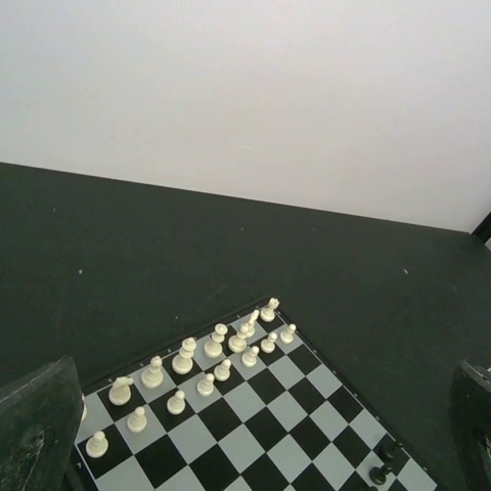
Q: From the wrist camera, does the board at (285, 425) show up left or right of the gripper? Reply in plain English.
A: To grasp the board, the jaws have to slide right.
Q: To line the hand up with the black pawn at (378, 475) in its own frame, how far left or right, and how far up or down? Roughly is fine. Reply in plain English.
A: The in-plane displacement from the gripper axis to the black pawn at (378, 475) amounts to 0.10m right and 0.28m down.
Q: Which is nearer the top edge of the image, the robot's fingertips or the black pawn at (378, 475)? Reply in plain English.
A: The robot's fingertips are nearer the top of the image than the black pawn at (378, 475).
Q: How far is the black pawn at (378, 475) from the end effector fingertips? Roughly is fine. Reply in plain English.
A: From the fingertips, the distance to the black pawn at (378, 475) comes to 0.34m.
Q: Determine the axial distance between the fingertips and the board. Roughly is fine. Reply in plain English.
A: The axial distance from the jaws to the board is 0.20m.
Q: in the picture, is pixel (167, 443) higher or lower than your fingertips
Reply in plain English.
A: In the picture, pixel (167, 443) appears lower than the fingertips.
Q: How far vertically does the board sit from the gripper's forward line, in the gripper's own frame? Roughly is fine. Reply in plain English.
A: Relative to where the jaws point in the wrist view, the board is 0.25m down.
